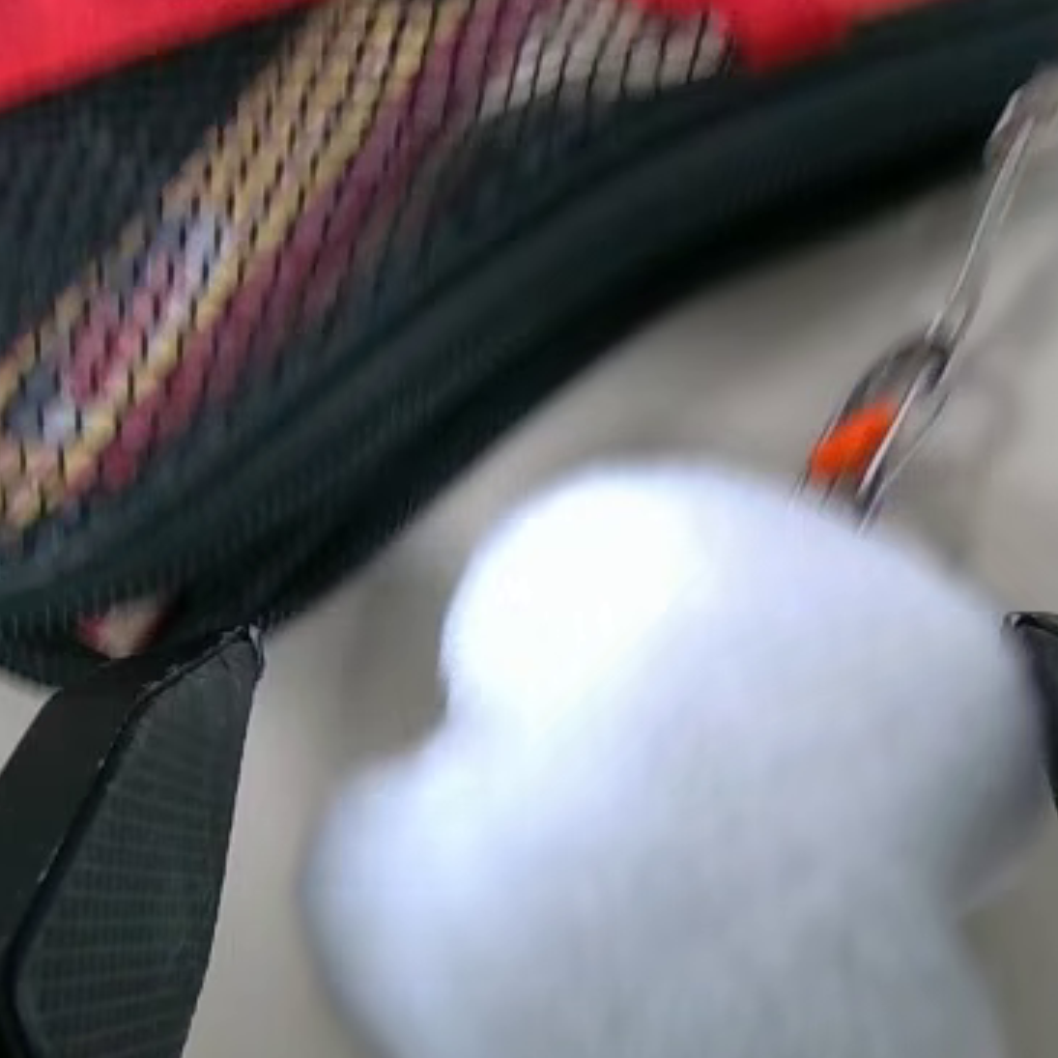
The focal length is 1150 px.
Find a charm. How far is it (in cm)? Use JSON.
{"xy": [688, 830], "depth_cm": 8.3}
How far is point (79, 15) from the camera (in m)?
0.135
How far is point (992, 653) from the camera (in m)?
0.091
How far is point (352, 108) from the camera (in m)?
0.122
